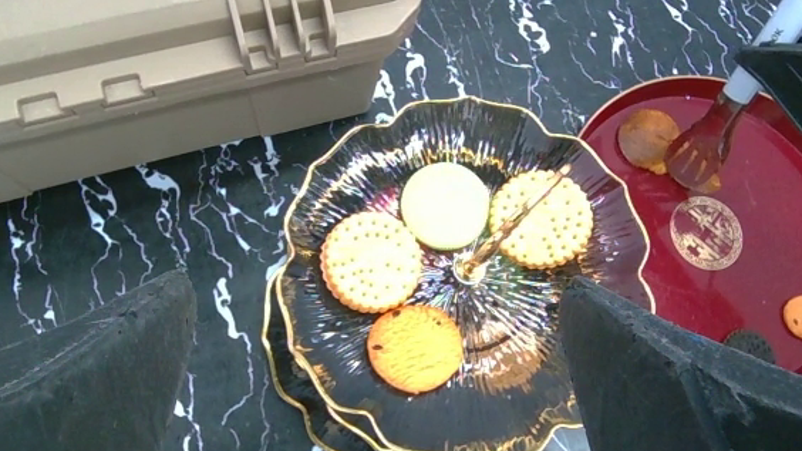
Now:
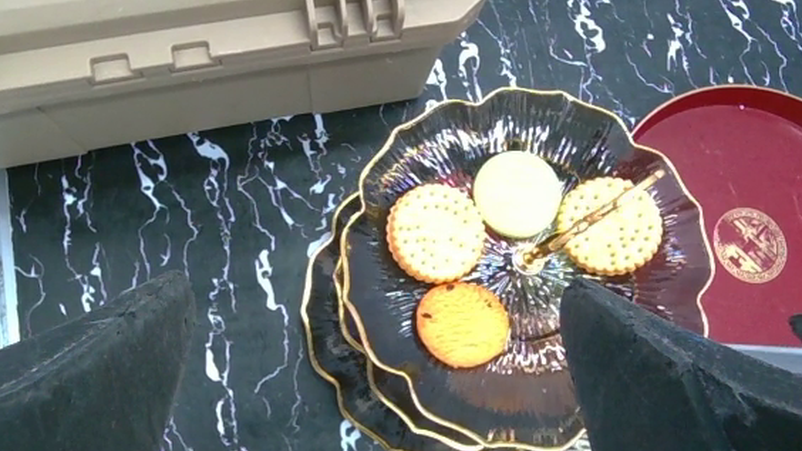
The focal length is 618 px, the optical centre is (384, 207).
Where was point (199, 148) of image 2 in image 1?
[149, 180]
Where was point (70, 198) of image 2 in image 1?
[18, 241]
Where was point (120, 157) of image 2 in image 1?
[67, 195]
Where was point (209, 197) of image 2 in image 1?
[162, 228]
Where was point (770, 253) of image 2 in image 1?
[726, 240]
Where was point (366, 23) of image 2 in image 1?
[298, 44]
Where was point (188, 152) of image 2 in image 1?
[137, 185]
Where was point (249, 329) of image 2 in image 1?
[211, 360]
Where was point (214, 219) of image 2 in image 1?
[168, 251]
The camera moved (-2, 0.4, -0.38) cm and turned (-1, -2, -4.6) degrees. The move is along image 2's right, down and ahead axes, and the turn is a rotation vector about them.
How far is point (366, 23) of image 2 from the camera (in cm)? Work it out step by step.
In image 1: (298, 44)
Lens distortion: small
Without the rotation = (298, 44) rotated by (1, 2, 4.6) degrees = (333, 28)
Shift in x = 333 − 366 = -33 px
Pixels from centre = 333 − 384 = -51 px
Depth = (focal length × move right − pixels from centre × move ahead) ÷ shift = (618 × (-2) − (-51) × (-0.38)) ÷ (-33) = (-1236 − 19.38) ÷ (-33) = -1255.38 ÷ (-33) = 38.0 cm
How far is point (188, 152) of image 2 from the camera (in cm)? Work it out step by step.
In image 1: (137, 185)
Lens distortion: small
Without the rotation = (137, 185) rotated by (1, 2, 4.6) degrees = (164, 156)
Shift in x = 164 − 188 = -24 px
Pixels from centre = 164 − 384 = -220 px
Depth = (focal length × move right − pixels from centre × move ahead) ÷ shift = (618 × (-2) − (-220) × (-0.38)) ÷ (-24) = (-1236 − 83.6) ÷ (-24) = -1319.6 ÷ (-24) = 55.0 cm
